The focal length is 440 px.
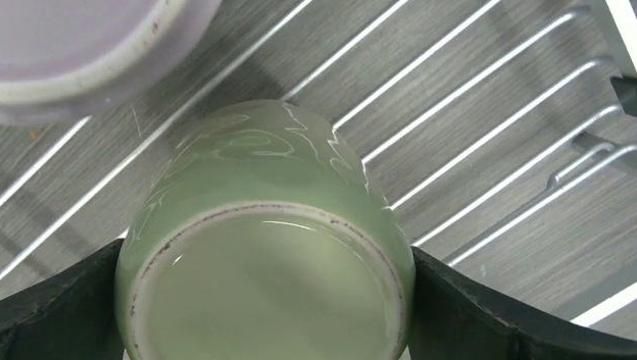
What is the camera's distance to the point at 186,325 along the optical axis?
102 millimetres

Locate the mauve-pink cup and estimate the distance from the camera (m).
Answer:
[23,22], 0.085 m

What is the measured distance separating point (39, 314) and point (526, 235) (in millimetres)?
272

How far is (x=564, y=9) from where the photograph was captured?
0.232 m

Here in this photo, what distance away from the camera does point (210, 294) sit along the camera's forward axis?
0.329ft

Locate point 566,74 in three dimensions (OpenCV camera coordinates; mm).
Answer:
(129, -55, 245)

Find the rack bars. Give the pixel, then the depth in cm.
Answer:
(493, 67), 23.8 cm

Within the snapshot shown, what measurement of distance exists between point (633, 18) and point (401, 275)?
0.131 metres

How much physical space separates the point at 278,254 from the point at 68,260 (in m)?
0.199

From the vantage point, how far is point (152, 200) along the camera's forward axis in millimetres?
111

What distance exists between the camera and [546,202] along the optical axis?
0.902 ft

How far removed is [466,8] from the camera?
22.4 centimetres

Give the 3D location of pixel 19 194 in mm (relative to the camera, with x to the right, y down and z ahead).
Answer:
(-161, 7, 223)

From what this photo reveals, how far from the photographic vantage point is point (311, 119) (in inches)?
6.08

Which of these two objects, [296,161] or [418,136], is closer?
[296,161]

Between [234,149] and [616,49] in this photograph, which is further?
[616,49]

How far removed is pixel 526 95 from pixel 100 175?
0.231 meters

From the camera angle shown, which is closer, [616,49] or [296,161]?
[296,161]

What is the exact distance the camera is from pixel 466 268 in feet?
0.935
